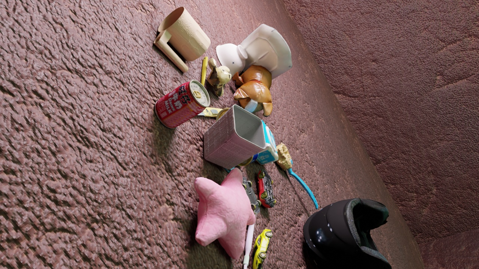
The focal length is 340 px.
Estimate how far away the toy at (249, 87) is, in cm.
102.2
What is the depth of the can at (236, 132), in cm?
84.9
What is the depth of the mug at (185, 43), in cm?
82.7
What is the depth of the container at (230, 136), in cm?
75.6
